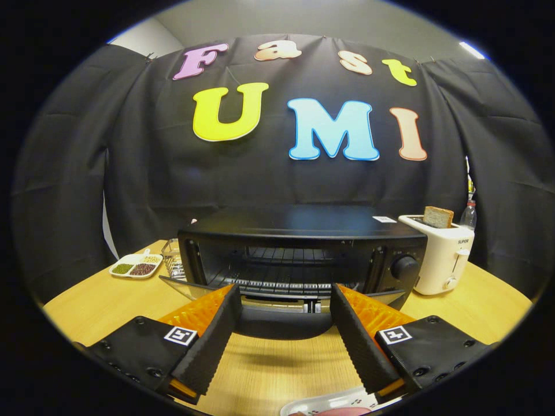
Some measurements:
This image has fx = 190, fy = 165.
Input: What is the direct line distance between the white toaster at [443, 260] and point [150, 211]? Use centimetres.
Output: 106.1cm
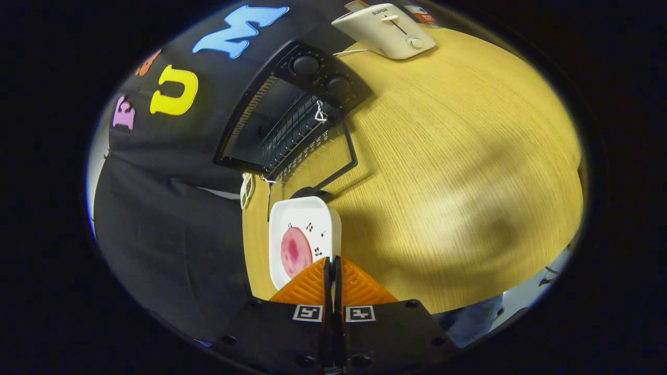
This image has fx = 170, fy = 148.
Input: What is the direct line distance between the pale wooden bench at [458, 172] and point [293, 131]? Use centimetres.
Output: 32.6cm
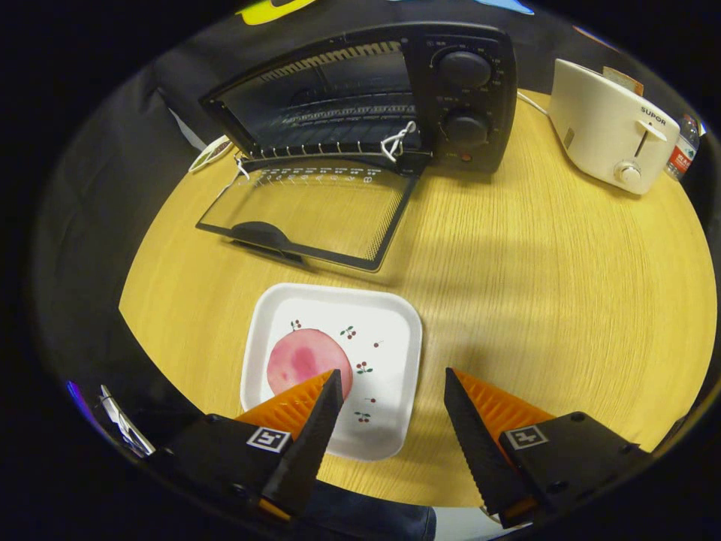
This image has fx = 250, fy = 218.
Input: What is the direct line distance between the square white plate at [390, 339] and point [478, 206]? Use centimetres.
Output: 15.9cm
